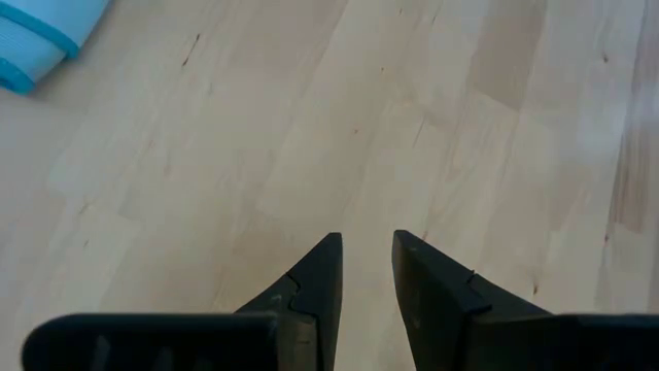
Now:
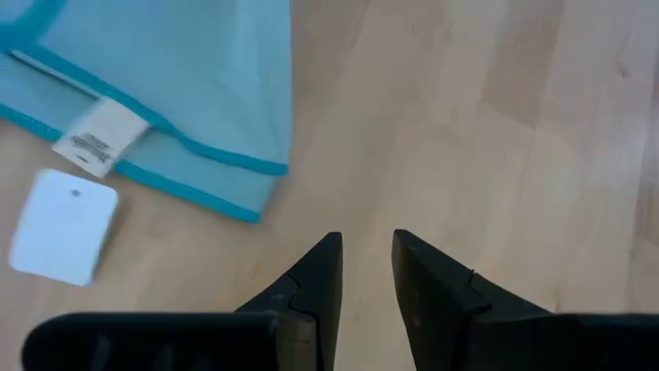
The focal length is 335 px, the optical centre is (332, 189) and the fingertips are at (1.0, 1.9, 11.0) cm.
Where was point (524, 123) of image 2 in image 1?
[509, 106]
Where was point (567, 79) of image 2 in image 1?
[552, 65]
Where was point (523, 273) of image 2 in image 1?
[503, 258]
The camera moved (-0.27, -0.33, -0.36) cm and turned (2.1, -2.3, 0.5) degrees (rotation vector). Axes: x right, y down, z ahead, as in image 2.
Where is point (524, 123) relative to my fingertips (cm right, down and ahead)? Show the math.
Same point in image 1: (509, 106)
Lens distortion: small
Without the rotation = (509, 106) rotated by (-2.1, 2.3, -0.5) degrees = (524, 116)
Disparity in y = 116 − 123 = -7 px, too small to triangulate
Estimated depth ≈ 23.6 cm
Right of the camera ≈ 13.7 cm
Down from the camera ≈ -4.7 cm
From the fingertips = (right, down, depth) − fingertips = (13.7, -4.7, 23.6) − (1.0, 1.9, 11.0) = (12.7, -6.6, 12.6) cm
Between the fingers? no
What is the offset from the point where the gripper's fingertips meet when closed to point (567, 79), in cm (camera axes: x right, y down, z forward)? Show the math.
Same point in image 1: (552, 65)
Lens distortion: small
Without the rotation = (552, 65) rotated by (-2.1, 2.3, -0.5) degrees = (568, 74)
Disparity in y = 74 − 79 = -5 px, too small to triangulate
Estimated depth ≈ 25.5 cm
Right of the camera ≈ 18.2 cm
Down from the camera ≈ -8.5 cm
From the fingertips = (right, down, depth) − fingertips = (18.2, -8.5, 25.5) − (1.0, 1.9, 11.0) = (17.2, -10.4, 14.5) cm
Between the fingers? no
